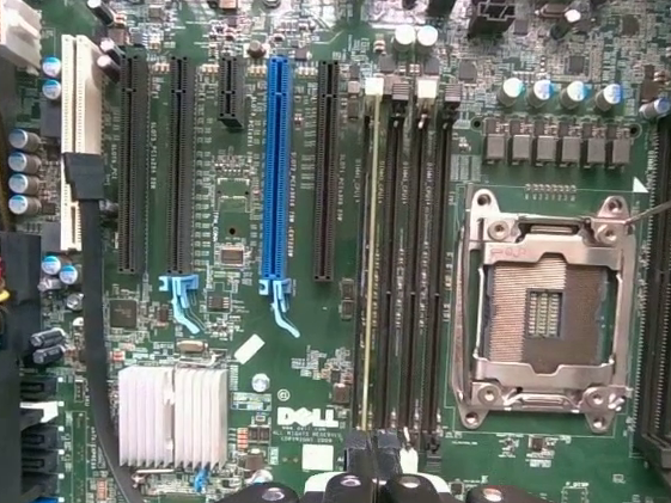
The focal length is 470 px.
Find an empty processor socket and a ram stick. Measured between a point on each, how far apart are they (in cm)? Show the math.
Empty processor socket: at (546, 311), depth ~ 20.1 cm
Ram stick: at (371, 261), depth ~ 19.9 cm
Difference across the image ~ 7.8 cm
Depth difference = 20.1 - 19.9 = 0.2 cm
Total distance = sqrt(difference across the image**2 + depth difference**2) = sqrt(7.8**2 + 0.2**2) = 7.8 cm
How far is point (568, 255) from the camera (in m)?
0.20
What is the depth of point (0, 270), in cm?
18.1
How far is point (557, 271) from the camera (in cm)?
19.9
